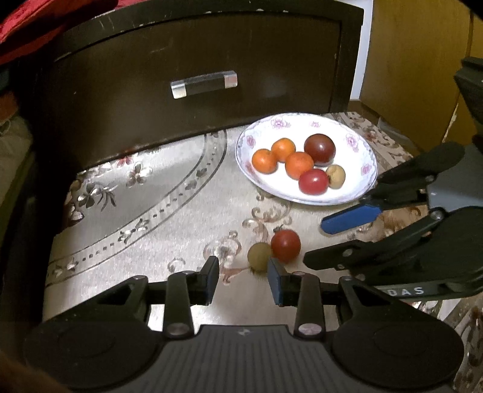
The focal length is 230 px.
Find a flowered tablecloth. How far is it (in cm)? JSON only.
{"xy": [145, 211], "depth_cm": 25.1}
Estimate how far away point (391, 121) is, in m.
0.688
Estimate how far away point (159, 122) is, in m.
0.295
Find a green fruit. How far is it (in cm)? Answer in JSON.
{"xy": [259, 253], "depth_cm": 19.5}
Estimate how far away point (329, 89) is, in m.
0.333
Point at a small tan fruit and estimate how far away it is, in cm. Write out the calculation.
Pixel: (336, 176)
Edge pixels: (333, 164), (339, 188)
Size in pixels = sqrt((339 - 333)^2 + (188 - 164)^2) = 25 px
Real size: about 2.8 cm
Distance from the camera = focal length * real size / size in pixels = 230 * 2.8 / 25 = 25.8 cm
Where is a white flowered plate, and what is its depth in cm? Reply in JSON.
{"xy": [366, 151], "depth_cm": 25.8}
